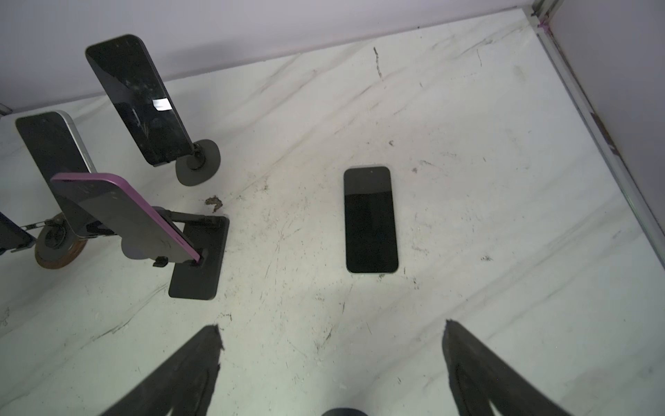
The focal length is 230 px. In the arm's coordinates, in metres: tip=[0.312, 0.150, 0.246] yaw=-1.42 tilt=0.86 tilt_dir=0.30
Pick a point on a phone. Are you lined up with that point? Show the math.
Phone: at (368, 189)
Going straight down, the gripper lands at: (357, 310)
Gap right in the picture ≈ 0.025 m
Gap up in the picture ≈ 0.153 m
Picture right, in the arm's axes = (cos(yaw), sin(yaw)) = (cos(-1.42), sin(-1.42)) = (0.150, -0.989)
Picture up, in the arm's axes = (-sin(yaw), cos(yaw)) = (0.989, 0.150)
Move = gap right × picture right + gap up × picture up = 0.025 × (0.150, -0.989) + 0.153 × (0.989, 0.150) = (0.155, -0.002) m
Target = tip + move = (0.312, 0.150) + (0.155, -0.002) = (0.467, 0.148) m
Length of the move = √(0.155² + (-0.002)²) = 0.155 m
Lined up (within 0.02 m)? 0.155 ≥ 0.02, so no
